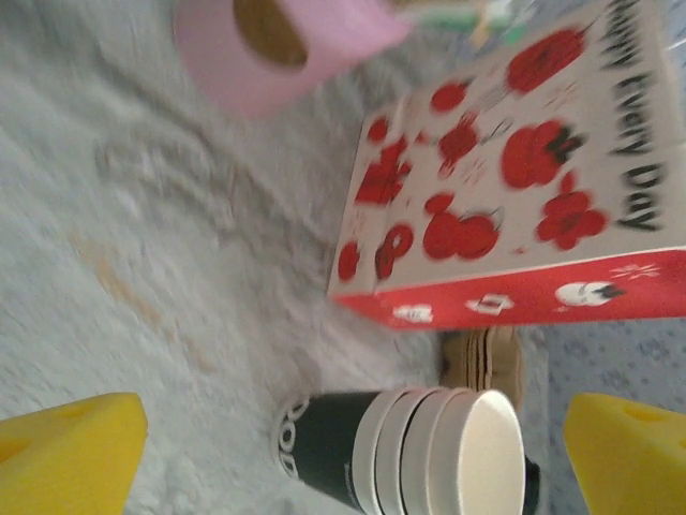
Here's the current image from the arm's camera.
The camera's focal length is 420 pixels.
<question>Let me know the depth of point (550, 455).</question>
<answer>79.5 cm</answer>
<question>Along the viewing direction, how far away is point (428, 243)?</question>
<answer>32.2 cm</answer>
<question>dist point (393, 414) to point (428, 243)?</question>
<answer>13.3 cm</answer>
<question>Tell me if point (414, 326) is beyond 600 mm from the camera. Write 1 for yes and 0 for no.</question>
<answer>0</answer>
